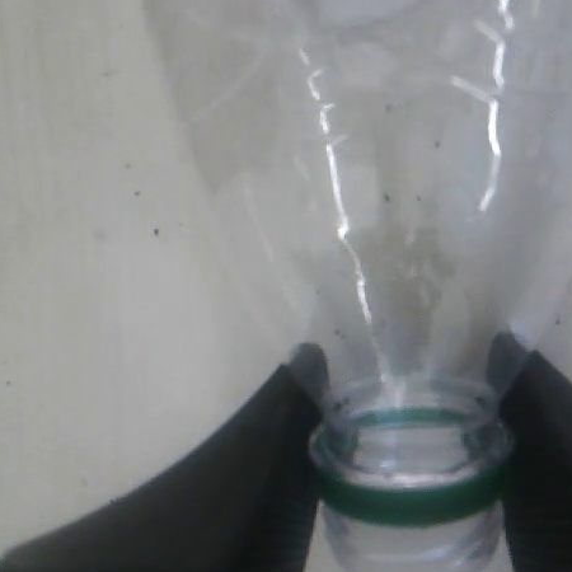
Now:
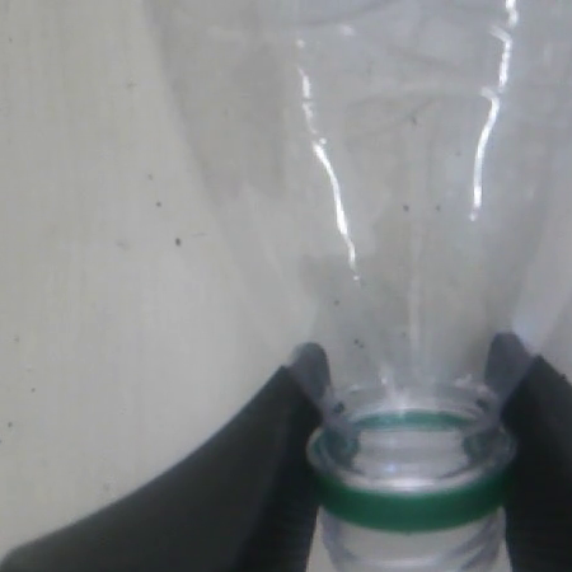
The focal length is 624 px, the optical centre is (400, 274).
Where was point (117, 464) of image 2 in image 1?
[96, 459]
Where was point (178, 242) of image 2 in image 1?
[157, 232]
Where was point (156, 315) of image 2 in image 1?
[136, 308]
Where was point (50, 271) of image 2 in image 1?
[26, 264]
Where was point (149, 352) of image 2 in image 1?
[128, 345]
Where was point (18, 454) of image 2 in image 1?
out of view
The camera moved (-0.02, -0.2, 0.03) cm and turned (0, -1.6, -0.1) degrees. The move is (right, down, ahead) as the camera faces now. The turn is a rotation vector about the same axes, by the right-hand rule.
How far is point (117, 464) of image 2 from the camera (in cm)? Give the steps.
Match in image 1: (96, 459)
Lens distortion: small
With the camera's turn undone = (96, 459) rotated by (0, 1.6, 0.1) degrees = (117, 456)
Parallax in y = 456 − 464 = -8 px, too small to triangulate
Depth by eye ≈ 16.5 cm
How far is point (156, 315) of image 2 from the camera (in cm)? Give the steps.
Match in image 1: (136, 308)
Lens distortion: small
With the camera's turn undone = (136, 308) rotated by (0, 1.6, 0.1) degrees = (156, 307)
Parallax in y = 307 − 315 = -8 px, too small to triangulate
Depth by eye ≈ 15.6 cm
